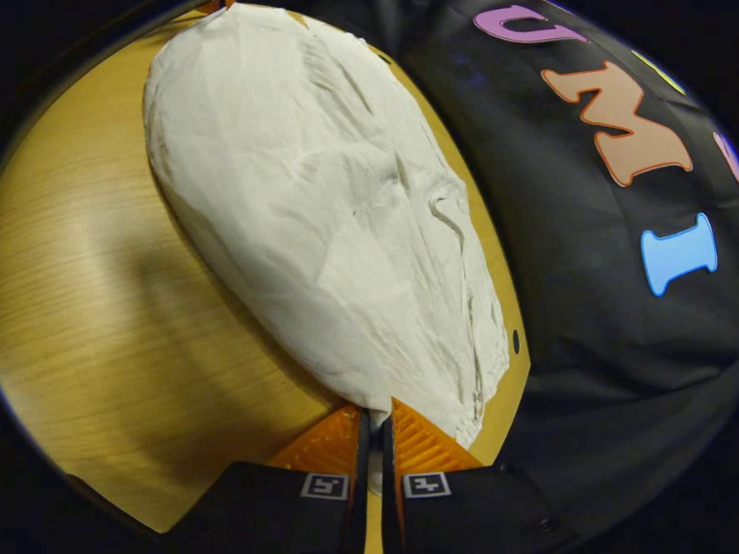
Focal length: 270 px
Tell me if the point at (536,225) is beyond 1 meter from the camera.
No.
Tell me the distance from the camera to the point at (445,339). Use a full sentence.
The point at (445,339) appears at a camera distance of 0.202 meters.
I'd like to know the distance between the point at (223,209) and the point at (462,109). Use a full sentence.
The distance from the point at (223,209) to the point at (462,109) is 0.757 meters.
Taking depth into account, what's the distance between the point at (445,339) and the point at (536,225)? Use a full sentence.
Measured point to point, the point at (445,339) and the point at (536,225) are 0.514 meters apart.
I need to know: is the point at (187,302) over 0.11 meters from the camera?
No.
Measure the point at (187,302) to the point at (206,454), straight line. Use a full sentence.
A straight line from the point at (187,302) to the point at (206,454) would be 0.070 meters long.
